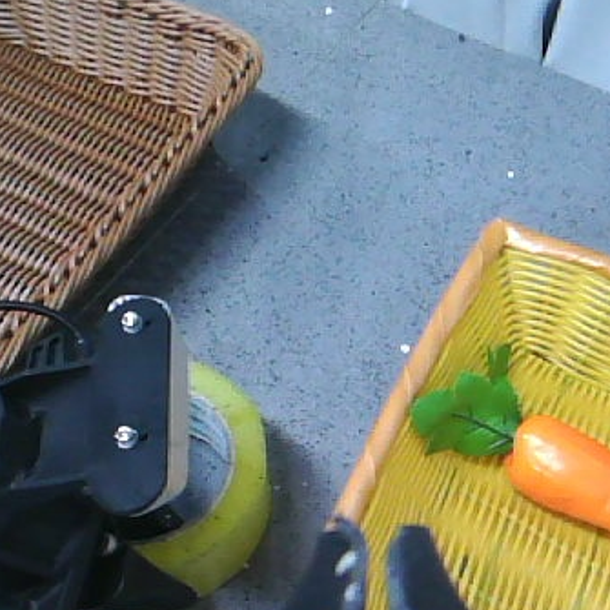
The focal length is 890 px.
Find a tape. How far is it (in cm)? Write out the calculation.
Position in the image: (204, 554)
Edges: (187, 583), (244, 393)
Size in the image = √((244 - 187)² + (583 - 393)²) = 198 px
Actual size ≈ 9.1 cm
Depth = focal length · actual size / size in the image = 890 · 9.1 / 198 = 40.9 cm
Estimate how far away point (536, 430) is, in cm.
42.6
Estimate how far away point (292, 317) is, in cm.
51.2
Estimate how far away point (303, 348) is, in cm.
50.2
